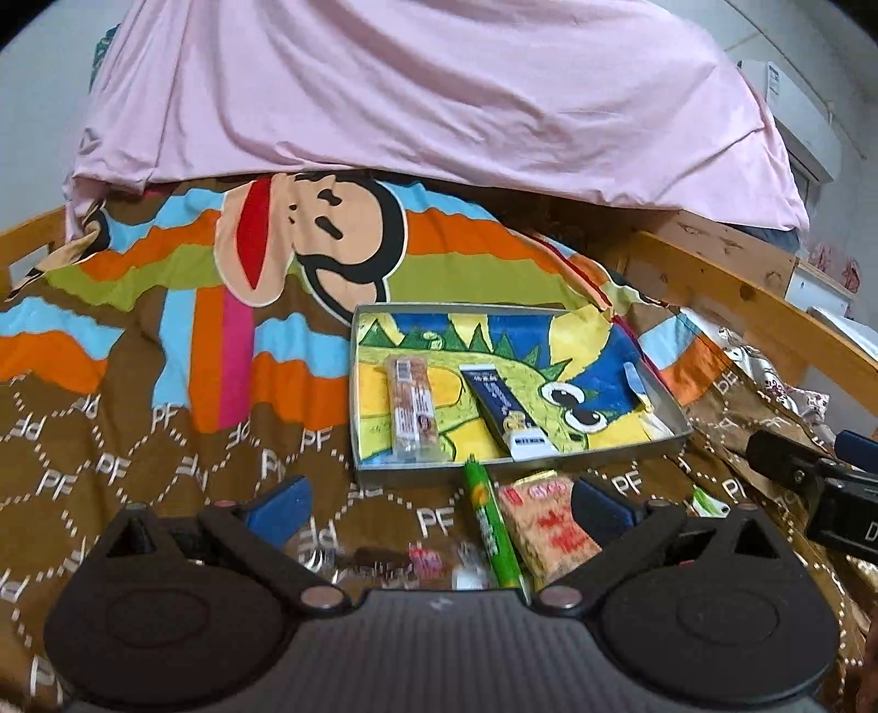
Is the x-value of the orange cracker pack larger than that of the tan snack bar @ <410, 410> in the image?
Yes.

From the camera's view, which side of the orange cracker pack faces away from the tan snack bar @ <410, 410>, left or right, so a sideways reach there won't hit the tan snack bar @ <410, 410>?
Right.

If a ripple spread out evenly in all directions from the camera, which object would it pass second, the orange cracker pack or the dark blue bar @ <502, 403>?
The dark blue bar.

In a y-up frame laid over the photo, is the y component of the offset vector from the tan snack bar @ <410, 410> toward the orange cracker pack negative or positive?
Negative.

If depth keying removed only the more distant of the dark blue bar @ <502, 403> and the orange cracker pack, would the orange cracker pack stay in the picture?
Yes.

